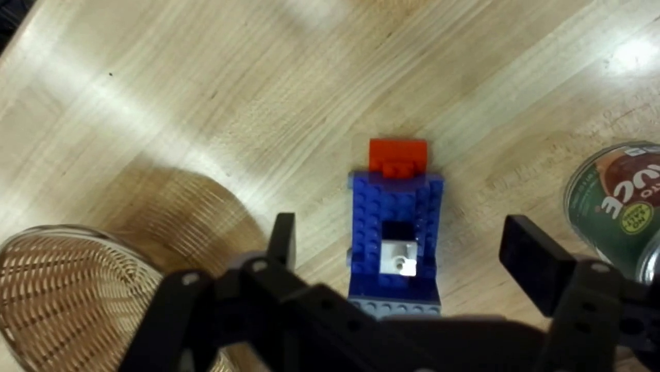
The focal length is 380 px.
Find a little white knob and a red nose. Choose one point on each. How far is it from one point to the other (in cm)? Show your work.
Little white knob: at (398, 260), depth ≈ 17.3 cm
Red nose: at (398, 154), depth ≈ 21.0 cm
Offset in the image plane ≈ 5.2 cm
Depth offset = 21.0 - 17.3 = 3.7 cm
Straight-line distance = √(offset in the image plane² + depth offset²) = √(5.2² + 3.7²) = 6.4 cm
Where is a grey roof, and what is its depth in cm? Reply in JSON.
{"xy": [397, 309], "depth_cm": 19.3}
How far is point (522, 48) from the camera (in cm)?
19.7
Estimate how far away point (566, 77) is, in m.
0.199
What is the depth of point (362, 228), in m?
0.215
